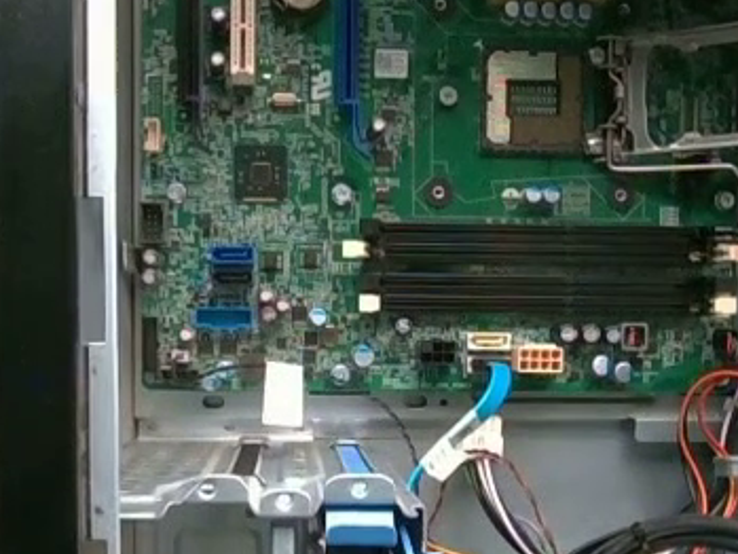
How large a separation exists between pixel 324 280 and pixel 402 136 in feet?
0.21

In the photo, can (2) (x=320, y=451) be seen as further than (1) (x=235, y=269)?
No

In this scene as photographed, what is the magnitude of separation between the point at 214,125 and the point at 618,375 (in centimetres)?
18.9

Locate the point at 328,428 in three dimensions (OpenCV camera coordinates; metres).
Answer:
(-0.017, 0.062, 0.341)

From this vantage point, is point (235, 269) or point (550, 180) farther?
point (550, 180)

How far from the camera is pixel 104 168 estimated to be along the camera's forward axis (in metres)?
0.19

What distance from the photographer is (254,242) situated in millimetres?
336

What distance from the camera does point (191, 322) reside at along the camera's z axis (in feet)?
1.08

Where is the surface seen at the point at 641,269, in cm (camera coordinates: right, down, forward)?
(11.0, -0.2, 34.7)

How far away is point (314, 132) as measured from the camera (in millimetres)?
342

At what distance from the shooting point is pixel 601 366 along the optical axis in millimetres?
338

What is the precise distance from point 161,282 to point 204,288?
1.7 centimetres

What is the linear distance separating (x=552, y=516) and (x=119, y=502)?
0.22m

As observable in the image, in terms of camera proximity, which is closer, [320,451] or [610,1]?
[320,451]

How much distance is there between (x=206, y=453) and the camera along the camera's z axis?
28.0cm

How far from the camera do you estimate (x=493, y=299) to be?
0.34m

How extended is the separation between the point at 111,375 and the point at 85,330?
0.038ft

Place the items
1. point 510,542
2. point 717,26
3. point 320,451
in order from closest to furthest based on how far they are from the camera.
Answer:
point 320,451, point 510,542, point 717,26

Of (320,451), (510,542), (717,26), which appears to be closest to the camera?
(320,451)

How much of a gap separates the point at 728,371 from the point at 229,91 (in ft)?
0.73

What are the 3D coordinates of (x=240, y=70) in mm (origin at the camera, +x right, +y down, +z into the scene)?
(-49, -77, 326)

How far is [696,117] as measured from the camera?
35.0 centimetres

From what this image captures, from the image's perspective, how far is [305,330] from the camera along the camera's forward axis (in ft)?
1.10
